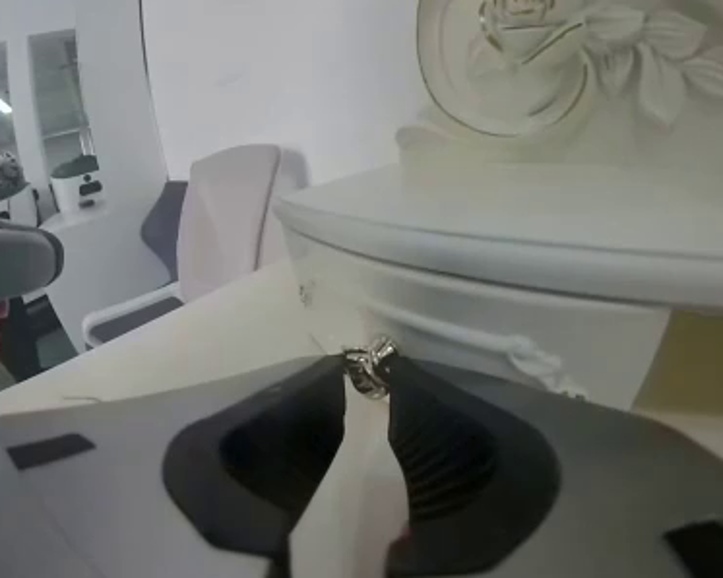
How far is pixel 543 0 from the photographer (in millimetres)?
90

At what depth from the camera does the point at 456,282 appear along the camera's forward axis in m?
0.10

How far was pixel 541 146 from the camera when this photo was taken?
14.8 cm

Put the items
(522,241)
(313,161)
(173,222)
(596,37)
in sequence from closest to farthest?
(522,241) < (596,37) < (313,161) < (173,222)

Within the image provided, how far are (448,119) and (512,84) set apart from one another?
0.05 metres

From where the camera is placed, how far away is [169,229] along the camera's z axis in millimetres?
840

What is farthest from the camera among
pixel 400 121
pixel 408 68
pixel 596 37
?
pixel 400 121

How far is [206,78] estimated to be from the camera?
47.1 centimetres

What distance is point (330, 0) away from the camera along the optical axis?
0.22 m

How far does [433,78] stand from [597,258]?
0.17 meters

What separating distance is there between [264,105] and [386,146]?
250mm

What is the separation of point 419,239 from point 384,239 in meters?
0.02

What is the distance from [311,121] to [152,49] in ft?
2.98

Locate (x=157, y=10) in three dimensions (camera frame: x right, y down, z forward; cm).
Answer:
(-65.2, -78.8, 52.6)

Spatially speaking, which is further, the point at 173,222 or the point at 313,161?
the point at 173,222

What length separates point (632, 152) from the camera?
116mm

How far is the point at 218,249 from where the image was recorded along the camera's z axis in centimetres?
51.6

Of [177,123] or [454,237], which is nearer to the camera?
[454,237]

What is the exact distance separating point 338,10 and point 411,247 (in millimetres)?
315

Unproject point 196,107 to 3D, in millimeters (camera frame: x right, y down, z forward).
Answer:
(-402, -404, 552)

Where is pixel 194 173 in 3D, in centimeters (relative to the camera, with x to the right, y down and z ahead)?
(-39.5, -25.0, 59.7)

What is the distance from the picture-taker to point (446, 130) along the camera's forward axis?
0.18 m

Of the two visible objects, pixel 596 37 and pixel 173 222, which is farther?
pixel 173 222
